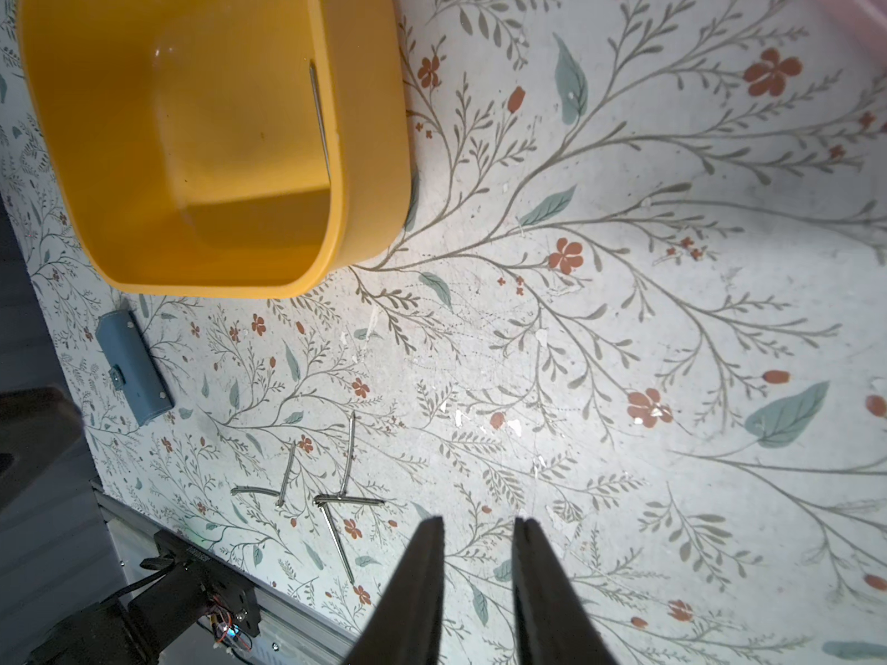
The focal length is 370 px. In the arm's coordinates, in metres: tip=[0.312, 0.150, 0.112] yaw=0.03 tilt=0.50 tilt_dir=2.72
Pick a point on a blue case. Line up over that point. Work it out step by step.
Blue case: at (133, 375)
Spot straight below the gripper: (578, 383)
Offset right in the image ≈ -0.431 m
Offset up in the image ≈ -0.067 m, ignoring height (the point only appears above the landing spot because of the viewpoint)
Image right, in the arm's axes = (cos(yaw), sin(yaw)) = (cos(0.03), sin(0.03)) = (1.000, 0.030)
Image up, in the arm's axes = (-sin(yaw), cos(yaw)) = (-0.030, 1.000)
Move = offset right × image right + offset up × image up = -0.431 × (1.000, 0.030) + (-0.067) × (-0.030, 1.000) = (-0.429, -0.080) m
Target = tip + move = (0.312, 0.150) + (-0.429, -0.080) = (-0.117, 0.070) m
Distance to move = √((-0.429)² + (-0.080)²) = 0.436 m
Lined up to begin with (within 0.02 m)? 0.436 ≥ 0.02, so no
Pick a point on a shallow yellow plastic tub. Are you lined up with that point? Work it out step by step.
Shallow yellow plastic tub: at (182, 93)
Spot straight below the gripper: (578, 383)
Offset right in the image ≈ -0.284 m
Offset up in the image ≈ 0.154 m
Image right, in the arm's axes = (cos(yaw), sin(yaw)) = (cos(0.03), sin(0.03)) = (1.000, 0.030)
Image up, in the arm's axes = (-sin(yaw), cos(yaw)) = (-0.030, 1.000)
Move = offset right × image right + offset up × image up = -0.284 × (1.000, 0.030) + 0.154 × (-0.030, 1.000) = (-0.289, 0.145) m
Target = tip + move = (0.312, 0.150) + (-0.289, 0.145) = (0.023, 0.295) m
Distance to move = √((-0.289)² + 0.145²) = 0.323 m
Lined up (within 0.02 m)? 0.323 ≥ 0.02, so no
